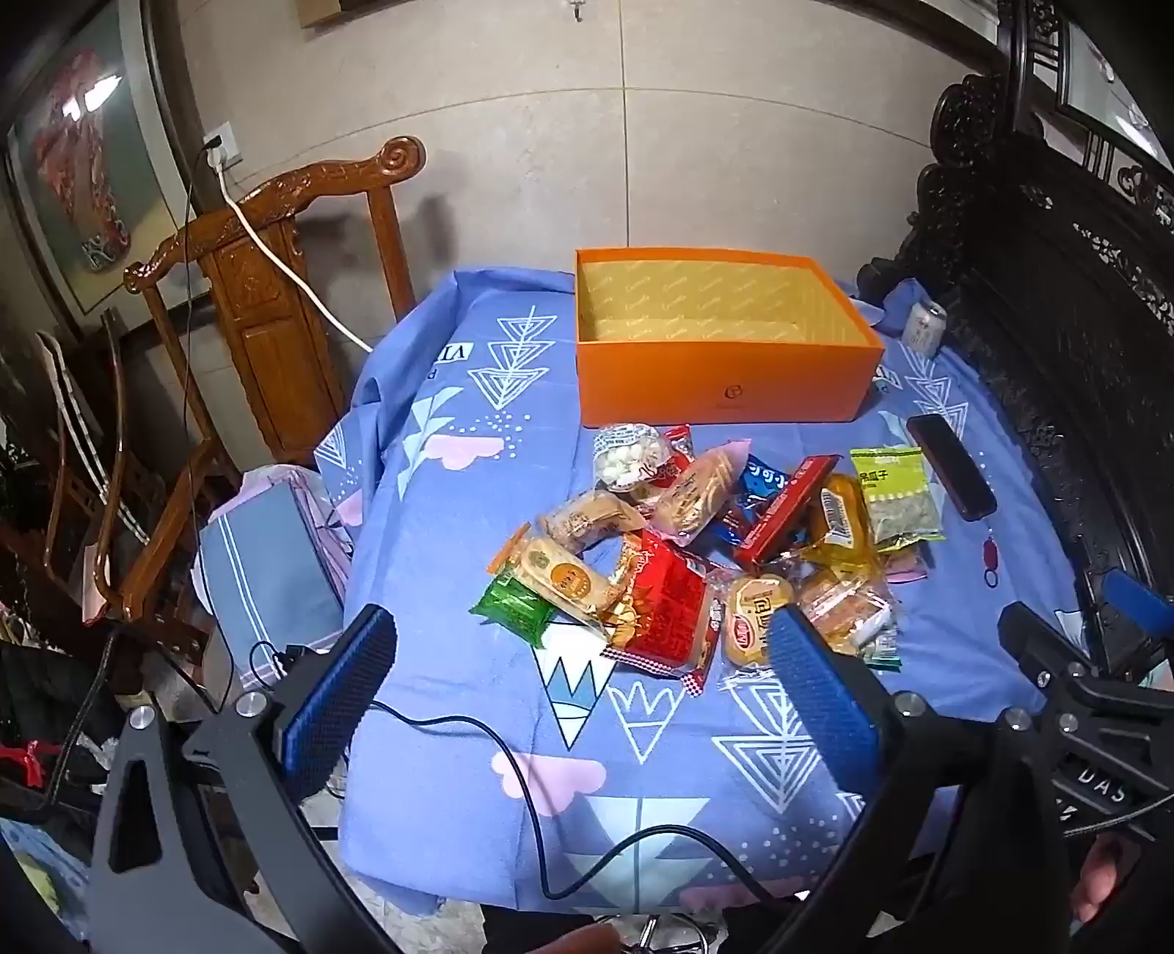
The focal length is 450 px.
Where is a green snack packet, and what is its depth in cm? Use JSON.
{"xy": [511, 604], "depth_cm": 34.4}
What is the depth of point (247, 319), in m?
0.556
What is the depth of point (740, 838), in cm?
24.0
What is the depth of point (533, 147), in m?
0.509
